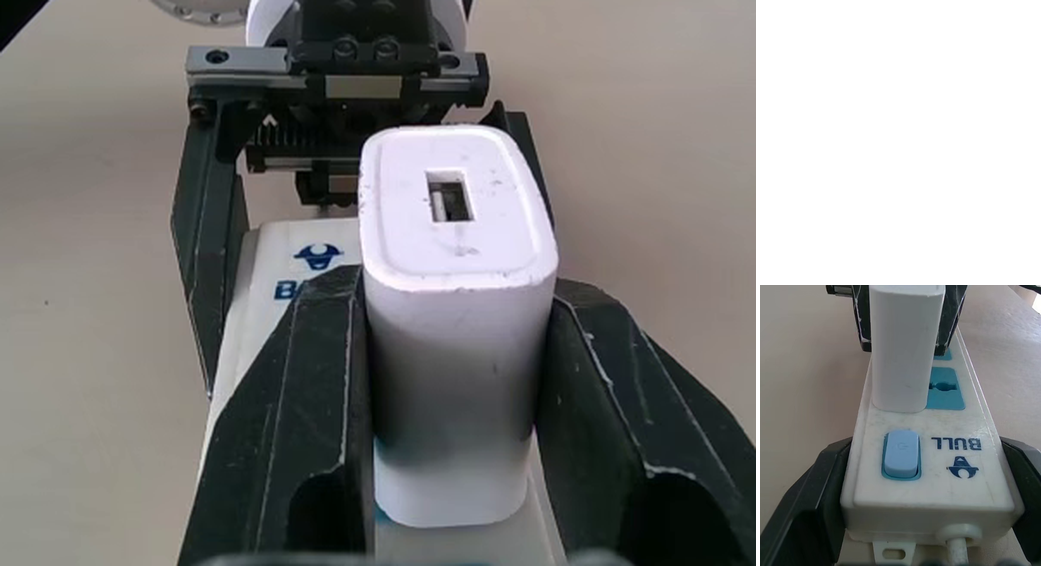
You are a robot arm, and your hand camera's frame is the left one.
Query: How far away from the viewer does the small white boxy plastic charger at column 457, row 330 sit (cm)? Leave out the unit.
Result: 7.9
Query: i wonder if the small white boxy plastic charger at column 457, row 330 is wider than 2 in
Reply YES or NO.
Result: NO
